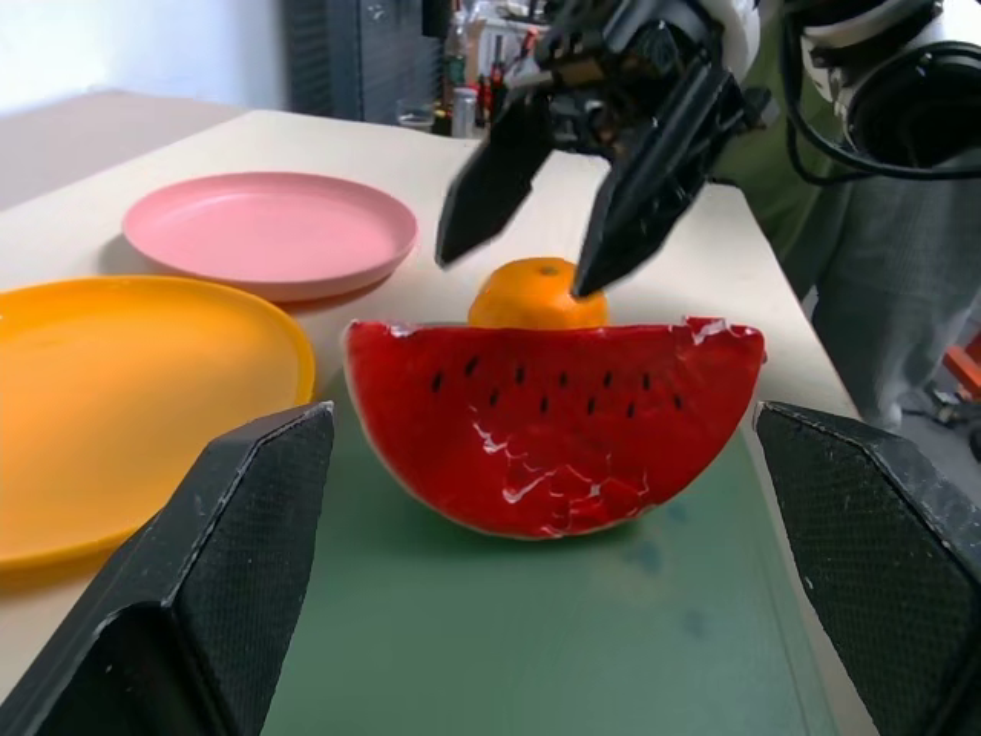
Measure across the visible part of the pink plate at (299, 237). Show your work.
Physical span: about 19.2 cm
Edges: (123, 228), (412, 244)
Apparent span = sqrt((412 - 123)^2 + (244 - 228)^2) = 289 px
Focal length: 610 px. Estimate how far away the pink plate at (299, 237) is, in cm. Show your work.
Distance from the camera = focal length * physical span / apparent span = 610 * 19.2 / 289 = 40.5 cm
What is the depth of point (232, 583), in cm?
6.5
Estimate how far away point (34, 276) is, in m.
0.37
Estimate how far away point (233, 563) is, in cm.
6.5
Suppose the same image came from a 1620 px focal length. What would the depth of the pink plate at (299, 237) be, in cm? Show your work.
Distance from the camera = focal length * physical span / apparent span = 1620 * 19.2 / 289 = 107.6 cm
